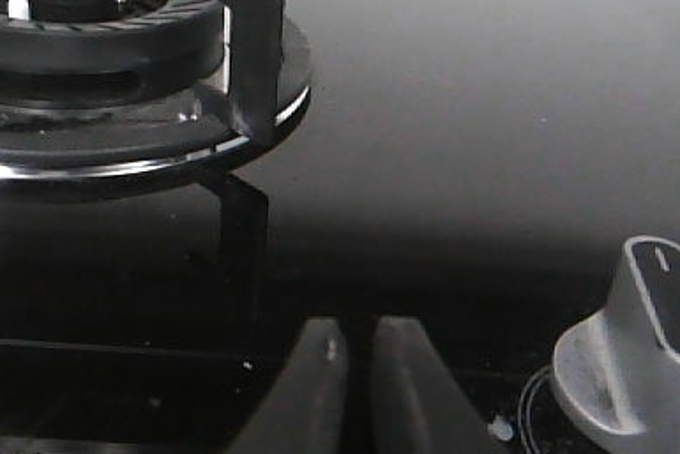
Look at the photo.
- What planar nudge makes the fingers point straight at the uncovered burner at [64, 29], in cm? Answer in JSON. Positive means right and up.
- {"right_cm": -9.3, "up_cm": 0.6}
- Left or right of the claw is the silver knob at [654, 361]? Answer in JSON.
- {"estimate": "right"}
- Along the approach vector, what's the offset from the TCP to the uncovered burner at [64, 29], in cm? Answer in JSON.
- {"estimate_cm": 17.7}
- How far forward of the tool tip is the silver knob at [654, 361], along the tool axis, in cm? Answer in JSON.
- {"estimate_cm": 4.7}
